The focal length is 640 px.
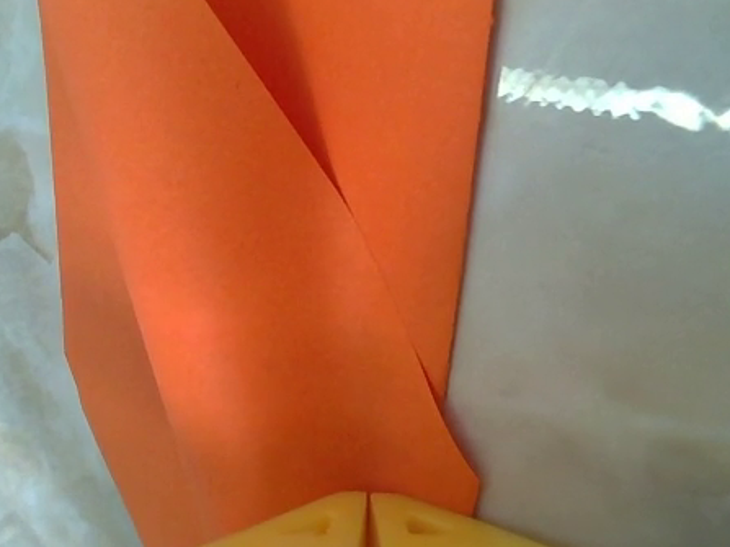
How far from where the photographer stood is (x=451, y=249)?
7.3 centimetres

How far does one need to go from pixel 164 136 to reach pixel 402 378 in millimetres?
45

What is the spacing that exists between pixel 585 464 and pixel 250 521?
53mm

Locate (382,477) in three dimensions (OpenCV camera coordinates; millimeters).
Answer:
(2, 27, 86)

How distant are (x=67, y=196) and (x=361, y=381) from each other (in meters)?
0.076

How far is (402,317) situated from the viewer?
0.080 meters

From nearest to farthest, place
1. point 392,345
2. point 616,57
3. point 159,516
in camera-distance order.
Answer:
point 616,57
point 392,345
point 159,516

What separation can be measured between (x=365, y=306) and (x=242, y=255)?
1.8 cm

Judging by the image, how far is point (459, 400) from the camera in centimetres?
7.9

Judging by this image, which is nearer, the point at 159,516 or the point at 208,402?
the point at 208,402

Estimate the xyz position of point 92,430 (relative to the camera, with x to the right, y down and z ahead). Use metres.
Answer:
(-0.061, 0.035, 0.143)

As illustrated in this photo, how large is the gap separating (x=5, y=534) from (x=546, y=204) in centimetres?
22.6

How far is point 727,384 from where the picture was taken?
59 mm

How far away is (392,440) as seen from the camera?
84 mm

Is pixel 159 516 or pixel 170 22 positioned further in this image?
pixel 159 516

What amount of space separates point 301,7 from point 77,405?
11.4cm

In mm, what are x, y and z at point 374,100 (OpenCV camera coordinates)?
(1, -20, 75)

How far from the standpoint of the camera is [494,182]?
0.228 feet

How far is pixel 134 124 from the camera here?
0.087m

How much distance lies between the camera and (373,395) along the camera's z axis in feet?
0.275

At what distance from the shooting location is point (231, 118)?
0.082 meters

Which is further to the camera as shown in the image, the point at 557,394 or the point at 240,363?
the point at 240,363

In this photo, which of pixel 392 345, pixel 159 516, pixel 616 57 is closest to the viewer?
pixel 616 57
